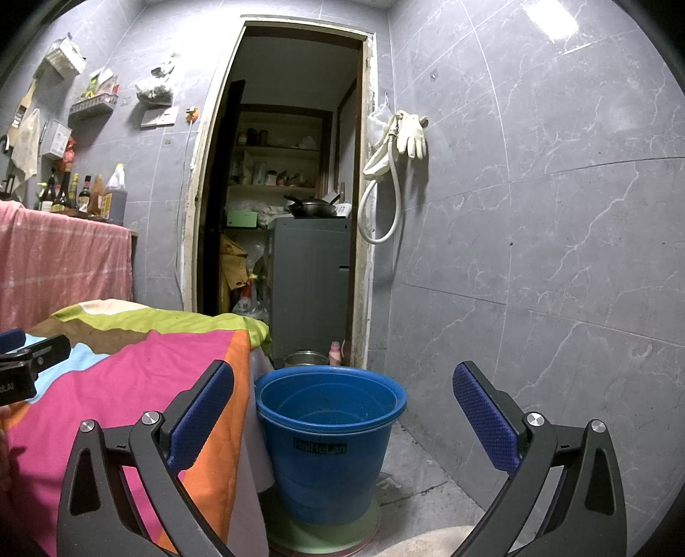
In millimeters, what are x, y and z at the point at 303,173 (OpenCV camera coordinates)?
(-329, -1008, 2210)

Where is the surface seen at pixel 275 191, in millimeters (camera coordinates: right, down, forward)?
(-562, -829, 2167)

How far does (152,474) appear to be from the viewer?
0.040 m

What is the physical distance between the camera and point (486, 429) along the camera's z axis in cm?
7.5

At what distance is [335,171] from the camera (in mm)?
2113

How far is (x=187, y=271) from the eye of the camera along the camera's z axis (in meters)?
0.888

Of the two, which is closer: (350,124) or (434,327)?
(434,327)

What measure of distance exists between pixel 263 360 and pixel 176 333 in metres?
0.179

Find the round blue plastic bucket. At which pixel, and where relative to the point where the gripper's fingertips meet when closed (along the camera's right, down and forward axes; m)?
(328, 441), offset (-0.017, 0.178, 0.187)

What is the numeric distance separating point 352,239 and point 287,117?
176.4cm

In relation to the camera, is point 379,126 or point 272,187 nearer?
point 379,126

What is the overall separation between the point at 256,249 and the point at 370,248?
1.267 metres

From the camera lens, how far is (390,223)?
1059 mm

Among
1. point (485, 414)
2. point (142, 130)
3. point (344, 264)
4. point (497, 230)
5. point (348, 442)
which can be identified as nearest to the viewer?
point (485, 414)

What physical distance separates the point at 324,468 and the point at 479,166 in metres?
0.773

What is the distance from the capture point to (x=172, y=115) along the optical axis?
76.2 cm

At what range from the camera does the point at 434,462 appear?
2.361 ft

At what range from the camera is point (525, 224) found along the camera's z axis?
0.472 metres
